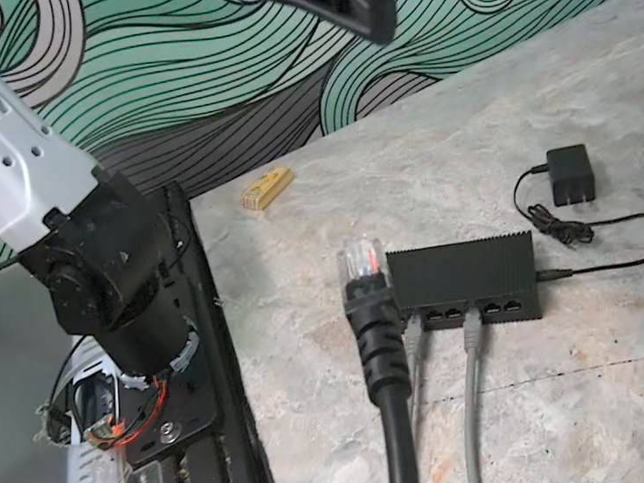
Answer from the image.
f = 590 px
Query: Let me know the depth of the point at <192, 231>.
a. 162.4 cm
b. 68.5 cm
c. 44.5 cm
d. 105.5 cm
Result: b
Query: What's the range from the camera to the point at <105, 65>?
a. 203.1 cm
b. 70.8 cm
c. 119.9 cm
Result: b
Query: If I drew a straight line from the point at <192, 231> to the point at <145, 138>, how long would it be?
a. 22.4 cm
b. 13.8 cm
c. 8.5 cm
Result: b
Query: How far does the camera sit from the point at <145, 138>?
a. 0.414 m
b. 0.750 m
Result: b
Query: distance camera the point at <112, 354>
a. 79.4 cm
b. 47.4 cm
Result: b
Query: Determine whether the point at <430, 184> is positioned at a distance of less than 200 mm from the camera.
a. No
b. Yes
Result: a
